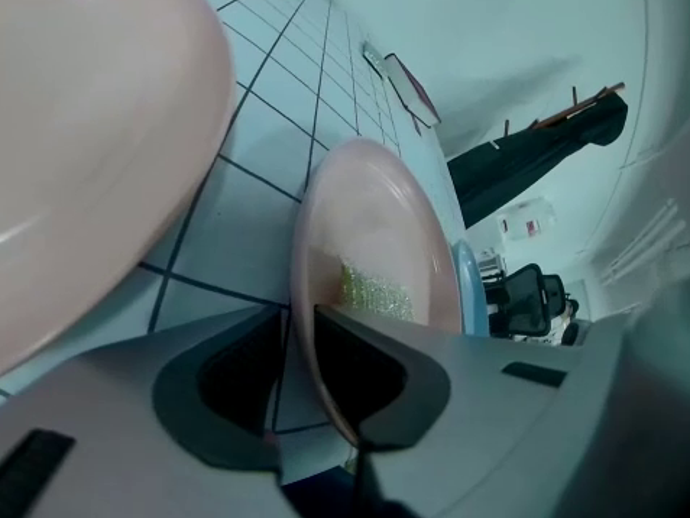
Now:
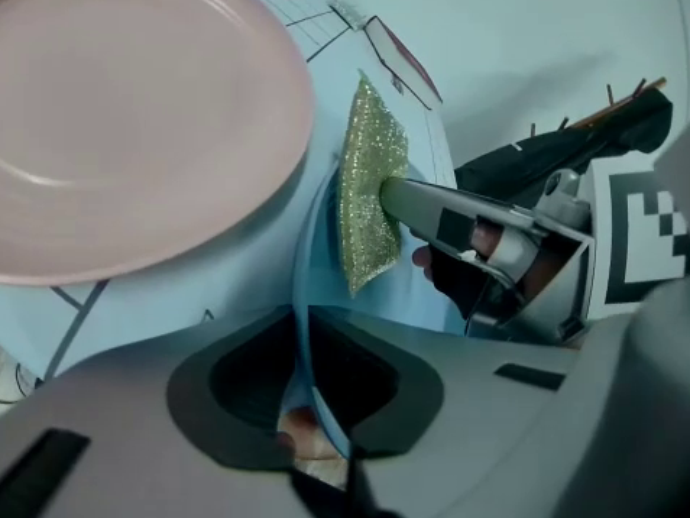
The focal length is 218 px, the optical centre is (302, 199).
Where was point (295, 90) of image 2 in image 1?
[441, 249]
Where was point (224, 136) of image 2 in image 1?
[426, 293]
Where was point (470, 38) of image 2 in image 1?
[458, 50]
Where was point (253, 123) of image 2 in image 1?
[430, 277]
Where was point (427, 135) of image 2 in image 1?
[438, 165]
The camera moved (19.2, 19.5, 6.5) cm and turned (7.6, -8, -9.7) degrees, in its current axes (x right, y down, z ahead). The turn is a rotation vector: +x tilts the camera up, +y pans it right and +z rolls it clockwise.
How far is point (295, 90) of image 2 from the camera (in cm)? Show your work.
Same point in image 1: (441, 249)
Lens distortion: too large to triangulate
Estimated depth ≈ 13.8 cm
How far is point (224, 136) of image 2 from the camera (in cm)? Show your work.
Same point in image 1: (426, 293)
Lens distortion: too large to triangulate
Estimated depth ≈ 11.7 cm
